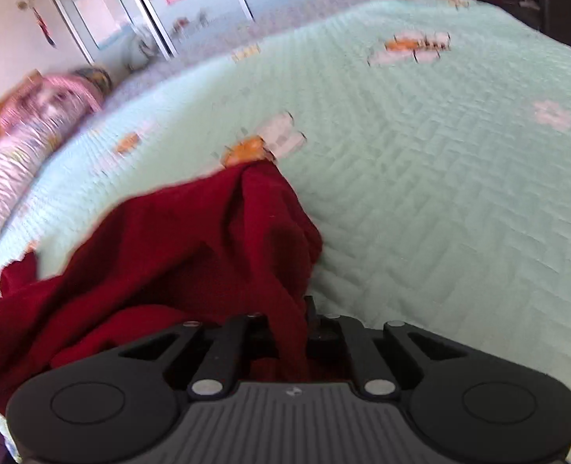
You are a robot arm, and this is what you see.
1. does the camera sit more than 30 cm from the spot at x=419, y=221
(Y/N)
N
